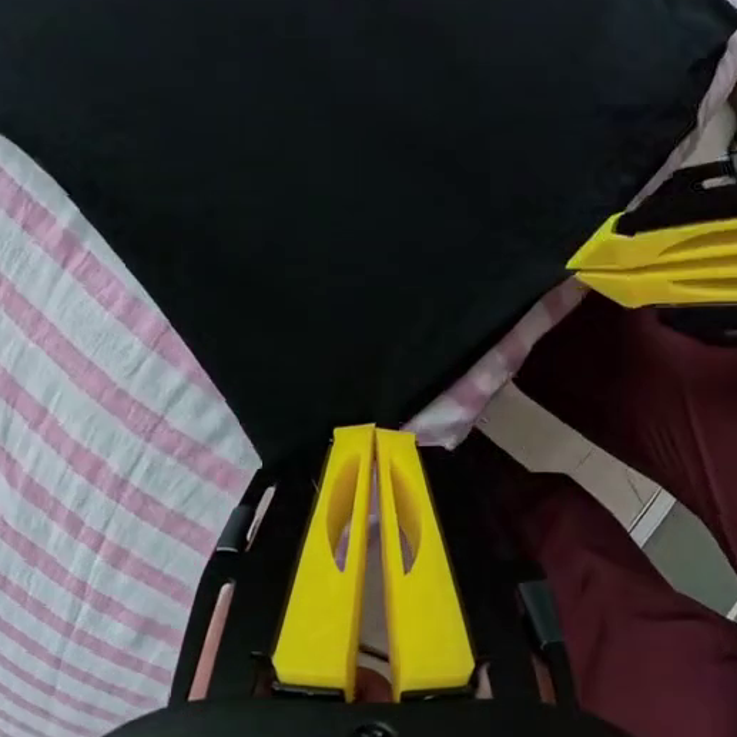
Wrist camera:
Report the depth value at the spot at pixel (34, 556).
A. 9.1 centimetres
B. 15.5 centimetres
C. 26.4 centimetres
B
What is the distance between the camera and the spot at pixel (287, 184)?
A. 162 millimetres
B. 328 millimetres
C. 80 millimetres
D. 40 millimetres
A
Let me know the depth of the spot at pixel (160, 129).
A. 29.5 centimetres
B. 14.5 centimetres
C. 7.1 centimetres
B
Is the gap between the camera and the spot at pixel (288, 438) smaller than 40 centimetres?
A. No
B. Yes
B
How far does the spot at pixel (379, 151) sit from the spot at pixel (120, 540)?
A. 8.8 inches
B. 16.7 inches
A
